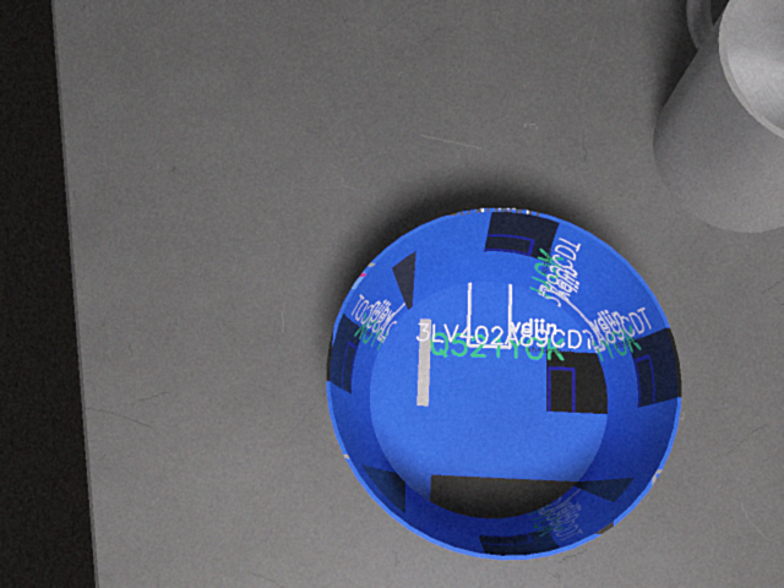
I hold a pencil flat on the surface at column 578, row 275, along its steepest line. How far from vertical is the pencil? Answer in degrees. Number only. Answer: 15
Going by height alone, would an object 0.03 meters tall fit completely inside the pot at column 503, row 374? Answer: yes
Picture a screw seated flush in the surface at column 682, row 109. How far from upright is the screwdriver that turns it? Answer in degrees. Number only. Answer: 90
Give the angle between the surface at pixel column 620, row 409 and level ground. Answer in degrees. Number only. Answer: 73
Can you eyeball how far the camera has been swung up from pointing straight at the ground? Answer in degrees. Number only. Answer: 15
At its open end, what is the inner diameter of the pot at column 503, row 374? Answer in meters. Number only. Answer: 0.12
